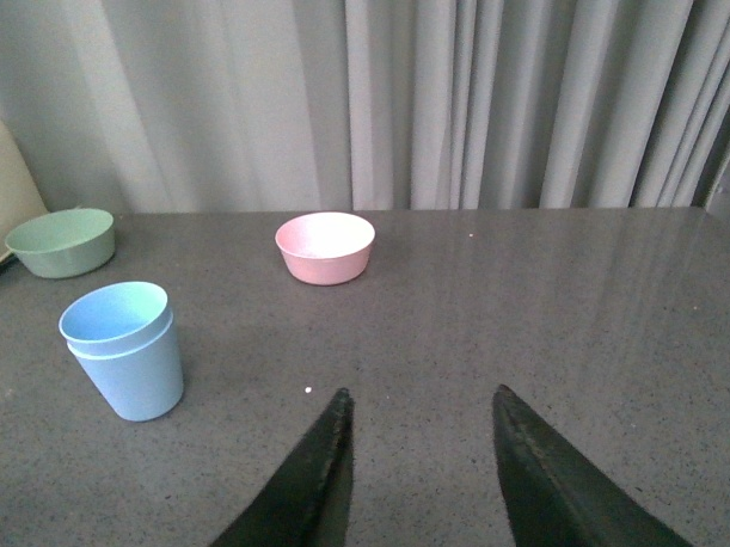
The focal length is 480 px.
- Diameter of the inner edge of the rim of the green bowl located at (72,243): 4.4 inches
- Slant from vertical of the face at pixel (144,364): 6 degrees
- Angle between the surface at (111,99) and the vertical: 4 degrees
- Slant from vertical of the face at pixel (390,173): 2 degrees
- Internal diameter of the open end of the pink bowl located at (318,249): 4.5 inches
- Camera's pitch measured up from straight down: 59 degrees
